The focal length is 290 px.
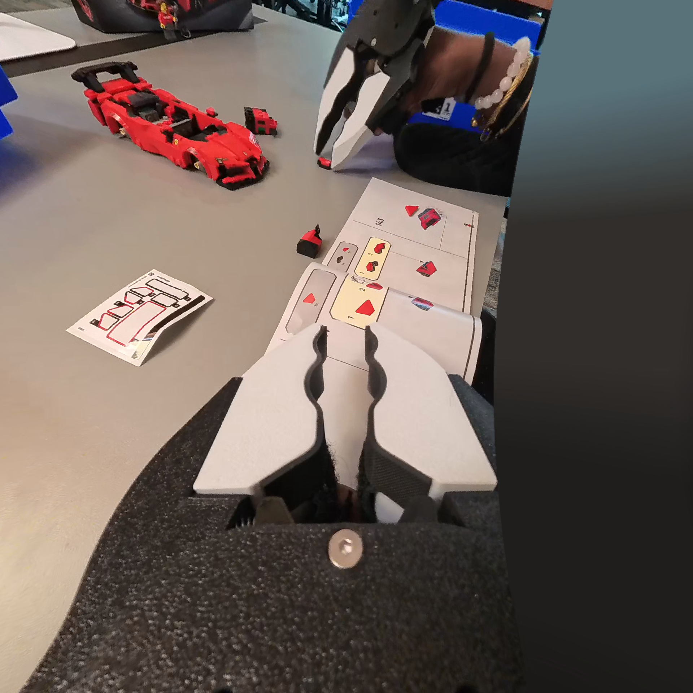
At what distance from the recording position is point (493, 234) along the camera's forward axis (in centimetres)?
30.5

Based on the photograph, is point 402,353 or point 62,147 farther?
point 62,147

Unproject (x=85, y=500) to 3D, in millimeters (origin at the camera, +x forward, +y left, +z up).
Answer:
(133, 119, -70)

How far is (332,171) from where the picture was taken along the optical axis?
1.068 ft

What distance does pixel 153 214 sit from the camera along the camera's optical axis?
243 mm

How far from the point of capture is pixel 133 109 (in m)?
0.28

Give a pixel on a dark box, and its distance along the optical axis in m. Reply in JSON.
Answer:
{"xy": [217, 16], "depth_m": 0.509}

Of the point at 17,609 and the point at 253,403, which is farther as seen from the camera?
the point at 17,609

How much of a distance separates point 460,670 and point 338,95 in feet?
1.29

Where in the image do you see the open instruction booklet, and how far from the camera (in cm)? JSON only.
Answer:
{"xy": [412, 270], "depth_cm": 25.2}

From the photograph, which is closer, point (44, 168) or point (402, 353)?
point (402, 353)

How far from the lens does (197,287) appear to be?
20.9cm

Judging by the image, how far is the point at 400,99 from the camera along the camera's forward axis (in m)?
0.27

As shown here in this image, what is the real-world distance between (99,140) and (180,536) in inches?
15.62

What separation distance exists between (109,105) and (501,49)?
0.37 m

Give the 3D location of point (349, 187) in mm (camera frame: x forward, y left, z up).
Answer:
(313, -3, 171)

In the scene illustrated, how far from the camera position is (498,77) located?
0.29 m

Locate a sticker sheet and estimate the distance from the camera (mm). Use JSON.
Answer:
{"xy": [138, 317], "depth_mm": 183}

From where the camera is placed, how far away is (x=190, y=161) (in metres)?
0.28

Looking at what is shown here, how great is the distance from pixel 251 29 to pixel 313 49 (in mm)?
130
